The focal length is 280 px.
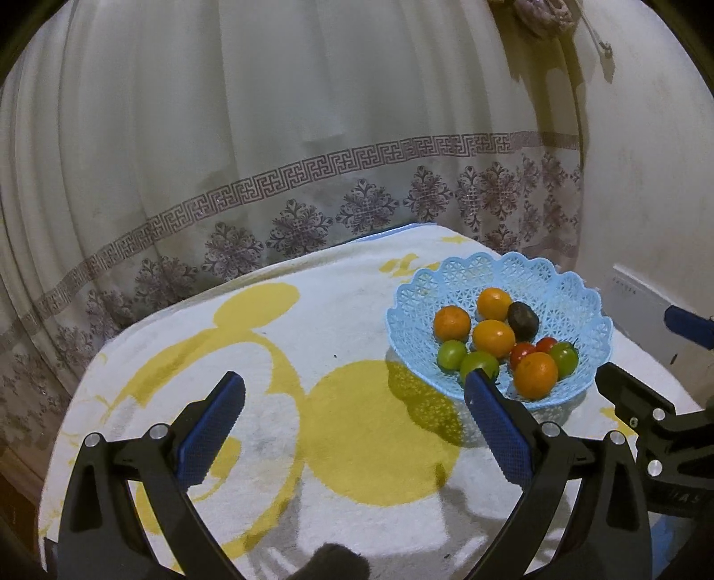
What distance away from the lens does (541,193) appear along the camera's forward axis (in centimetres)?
74.2

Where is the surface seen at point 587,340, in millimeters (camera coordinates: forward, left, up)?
(181, -213, -42)

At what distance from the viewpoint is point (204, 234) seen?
1.611ft

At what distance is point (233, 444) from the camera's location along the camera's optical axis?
0.219 meters

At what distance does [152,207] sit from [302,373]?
43.6 cm

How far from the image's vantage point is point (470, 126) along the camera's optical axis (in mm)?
463

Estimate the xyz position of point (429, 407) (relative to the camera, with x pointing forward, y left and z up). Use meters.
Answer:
(0.218, -0.065, -0.098)

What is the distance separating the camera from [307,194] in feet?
1.738

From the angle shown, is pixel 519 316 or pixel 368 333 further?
pixel 368 333

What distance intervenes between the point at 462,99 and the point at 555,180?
541 millimetres

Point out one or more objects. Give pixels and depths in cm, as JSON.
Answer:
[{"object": "patterned curtain", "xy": [290, 169], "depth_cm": 49.1}, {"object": "dark round fruit", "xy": [523, 319], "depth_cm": 23.4}, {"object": "cloth-covered table", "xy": [267, 339], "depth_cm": 34.3}, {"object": "light blue lattice basket", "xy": [575, 295], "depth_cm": 21.9}]

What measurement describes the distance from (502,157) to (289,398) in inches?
25.48

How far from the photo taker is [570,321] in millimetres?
217

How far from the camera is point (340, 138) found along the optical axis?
495 mm

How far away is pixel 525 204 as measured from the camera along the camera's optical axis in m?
0.734

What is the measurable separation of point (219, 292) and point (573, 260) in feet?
3.753

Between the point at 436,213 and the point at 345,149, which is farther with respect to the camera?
the point at 436,213

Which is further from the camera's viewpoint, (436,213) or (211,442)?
(436,213)
